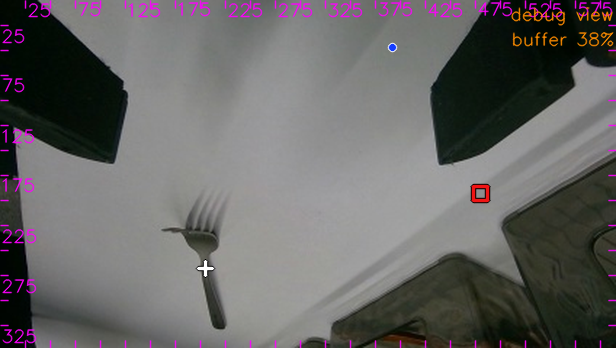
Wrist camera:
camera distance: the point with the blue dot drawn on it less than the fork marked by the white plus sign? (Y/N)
Y
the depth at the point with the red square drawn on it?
17.0 centimetres
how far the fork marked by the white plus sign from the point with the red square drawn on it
19.7 centimetres
